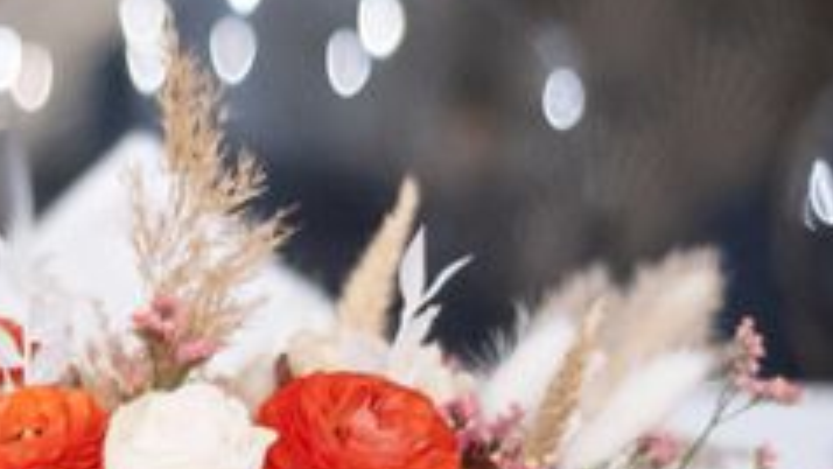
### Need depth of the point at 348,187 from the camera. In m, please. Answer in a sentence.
From the lens, the point at 348,187 is about 2.40 m away.

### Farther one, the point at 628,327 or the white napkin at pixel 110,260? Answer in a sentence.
Of the point at 628,327 and the white napkin at pixel 110,260, the more distant from the viewpoint is the white napkin at pixel 110,260.

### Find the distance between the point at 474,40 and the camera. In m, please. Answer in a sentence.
From the viewpoint of this photo, the point at 474,40 is 2.44 m away.

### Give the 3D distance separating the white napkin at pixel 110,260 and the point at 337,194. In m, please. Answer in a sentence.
The direct distance between the white napkin at pixel 110,260 and the point at 337,194 works out to 0.78 m.

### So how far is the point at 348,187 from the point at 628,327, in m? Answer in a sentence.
Measured in 3D, the distance from the point at 348,187 to the point at 628,327 is 1.13 m.

